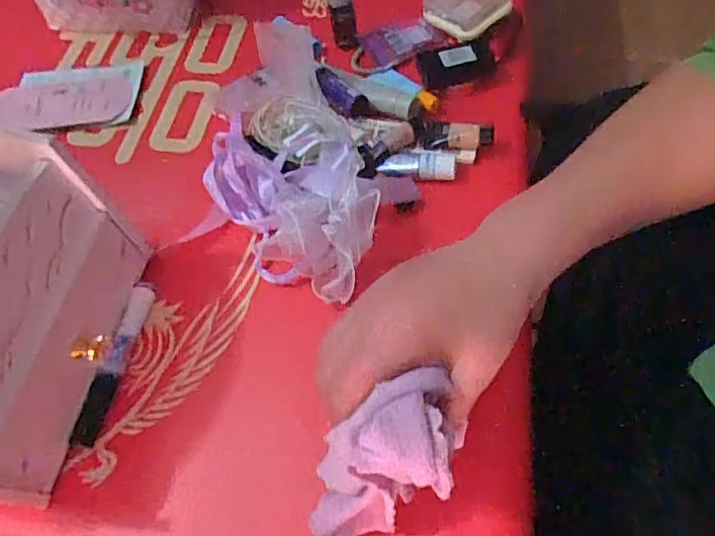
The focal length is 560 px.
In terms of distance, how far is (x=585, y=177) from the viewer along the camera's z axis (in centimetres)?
34.6

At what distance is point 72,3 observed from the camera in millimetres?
547

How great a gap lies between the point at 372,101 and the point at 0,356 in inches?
12.58

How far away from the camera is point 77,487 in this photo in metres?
0.389

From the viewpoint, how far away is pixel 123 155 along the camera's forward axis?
508mm

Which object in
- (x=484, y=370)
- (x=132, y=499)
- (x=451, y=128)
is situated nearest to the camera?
(x=484, y=370)

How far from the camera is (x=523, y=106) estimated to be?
48.5cm

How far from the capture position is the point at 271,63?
1.705 feet

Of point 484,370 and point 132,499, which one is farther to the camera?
point 132,499

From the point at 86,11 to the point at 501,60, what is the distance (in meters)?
0.405

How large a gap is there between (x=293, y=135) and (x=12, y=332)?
0.238 meters

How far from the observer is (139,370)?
424mm

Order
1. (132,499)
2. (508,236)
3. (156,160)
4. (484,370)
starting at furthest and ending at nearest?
1. (156,160)
2. (132,499)
3. (508,236)
4. (484,370)

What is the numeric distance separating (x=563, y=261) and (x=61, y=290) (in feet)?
1.024

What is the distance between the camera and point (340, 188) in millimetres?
425

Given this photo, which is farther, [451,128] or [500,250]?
[451,128]

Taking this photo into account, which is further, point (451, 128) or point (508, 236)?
point (451, 128)

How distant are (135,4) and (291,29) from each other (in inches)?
6.16

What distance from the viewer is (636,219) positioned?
1.117 ft

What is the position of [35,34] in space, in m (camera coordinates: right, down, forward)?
(-0.326, -0.240, 0.592)

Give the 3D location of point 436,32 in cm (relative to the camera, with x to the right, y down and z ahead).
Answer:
(7.9, -23.3, 53.2)

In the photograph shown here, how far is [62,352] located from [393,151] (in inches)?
10.67

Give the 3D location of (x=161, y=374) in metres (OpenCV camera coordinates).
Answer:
(-0.135, 0.072, 0.424)
